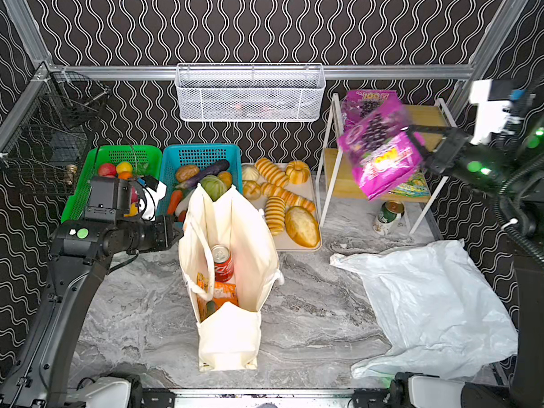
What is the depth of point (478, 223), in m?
0.937
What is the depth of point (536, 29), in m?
0.766
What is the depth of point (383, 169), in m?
0.581
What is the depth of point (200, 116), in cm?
92.6
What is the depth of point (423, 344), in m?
0.838
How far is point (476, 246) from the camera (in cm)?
94.4
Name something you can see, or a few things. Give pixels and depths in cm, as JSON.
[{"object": "oval golden bread loaf", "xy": [301, 224], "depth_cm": 102.2}, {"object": "teal plastic basket", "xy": [174, 156], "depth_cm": 117.3}, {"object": "purple eggplant", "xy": [221, 165], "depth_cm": 117.5}, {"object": "pumpkin shaped bread", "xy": [298, 171], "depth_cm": 117.4}]
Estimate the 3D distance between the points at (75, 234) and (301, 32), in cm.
77.2
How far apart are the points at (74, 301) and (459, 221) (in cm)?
106.6
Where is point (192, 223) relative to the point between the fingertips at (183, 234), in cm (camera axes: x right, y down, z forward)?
1.6, -2.3, 2.3
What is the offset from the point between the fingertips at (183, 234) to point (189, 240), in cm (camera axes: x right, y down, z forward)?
0.9, 1.6, 3.5
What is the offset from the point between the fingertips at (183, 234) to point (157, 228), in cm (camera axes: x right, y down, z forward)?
-3.4, -1.9, -9.5
